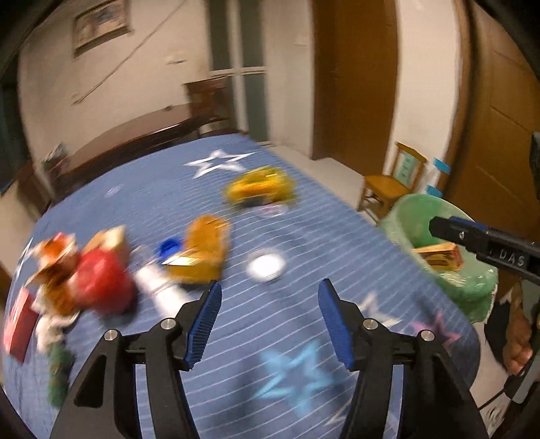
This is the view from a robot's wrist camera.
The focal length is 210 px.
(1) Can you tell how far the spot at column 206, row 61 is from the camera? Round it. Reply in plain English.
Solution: From the lens, the spot at column 206, row 61 is about 1.5 meters away.
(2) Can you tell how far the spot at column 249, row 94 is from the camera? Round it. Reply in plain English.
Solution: From the lens, the spot at column 249, row 94 is about 2.0 meters away.
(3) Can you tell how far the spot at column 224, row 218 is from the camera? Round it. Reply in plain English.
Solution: From the lens, the spot at column 224, row 218 is about 0.3 meters away.
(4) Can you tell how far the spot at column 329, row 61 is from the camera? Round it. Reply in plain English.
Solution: From the lens, the spot at column 329, row 61 is about 1.4 meters away.
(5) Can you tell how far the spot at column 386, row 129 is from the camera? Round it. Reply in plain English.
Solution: From the lens, the spot at column 386, row 129 is about 1.3 meters away.
